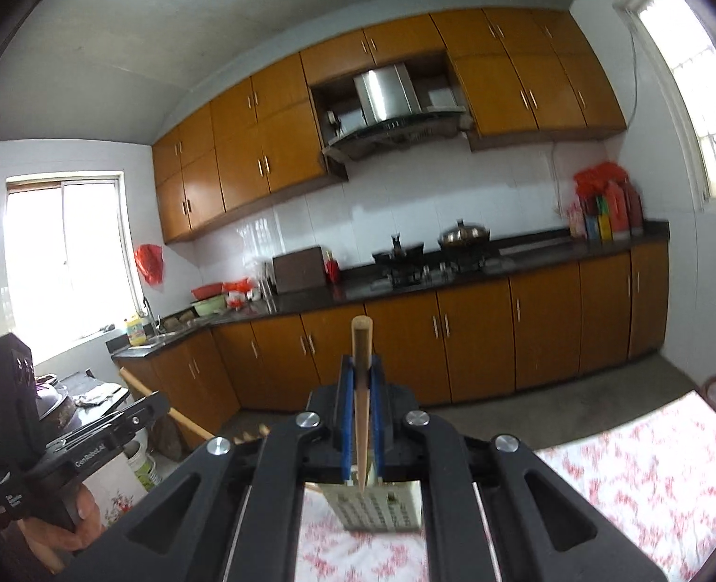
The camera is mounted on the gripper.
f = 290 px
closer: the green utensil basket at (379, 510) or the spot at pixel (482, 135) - The green utensil basket at (379, 510).
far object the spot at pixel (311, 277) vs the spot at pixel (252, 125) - The spot at pixel (311, 277).
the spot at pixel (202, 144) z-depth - 178 cm.
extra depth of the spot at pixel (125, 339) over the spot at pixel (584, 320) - 40 cm.
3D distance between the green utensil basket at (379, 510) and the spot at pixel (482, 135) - 168 cm.
